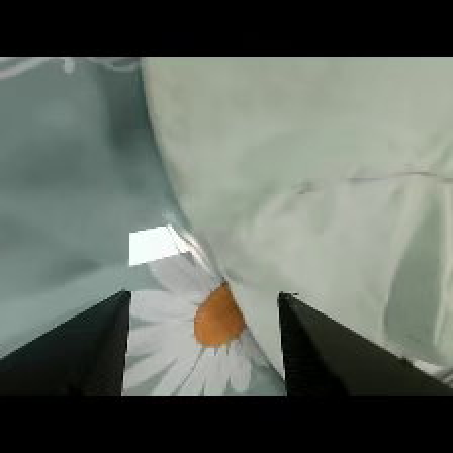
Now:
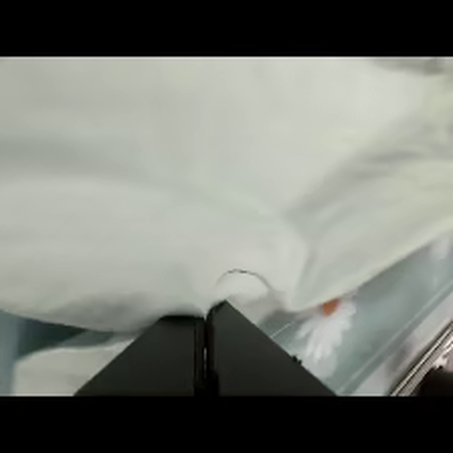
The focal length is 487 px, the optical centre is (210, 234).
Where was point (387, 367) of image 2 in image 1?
out of view
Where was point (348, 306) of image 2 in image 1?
out of view
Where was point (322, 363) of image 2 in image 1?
out of view
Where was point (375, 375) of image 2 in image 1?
out of view
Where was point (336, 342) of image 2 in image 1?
out of view
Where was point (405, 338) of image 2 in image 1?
out of view
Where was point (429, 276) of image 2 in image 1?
out of view
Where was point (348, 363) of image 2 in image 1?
out of view
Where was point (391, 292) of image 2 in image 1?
out of view
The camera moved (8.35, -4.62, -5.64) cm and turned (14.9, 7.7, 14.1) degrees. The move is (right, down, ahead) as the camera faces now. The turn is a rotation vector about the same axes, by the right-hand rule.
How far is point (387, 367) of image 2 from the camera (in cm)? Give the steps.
Match in image 1: out of view, so can't triangulate
Depth ≈ 62.1 cm
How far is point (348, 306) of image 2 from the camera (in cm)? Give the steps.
Match in image 1: out of view, so can't triangulate
Depth ≈ 52.0 cm
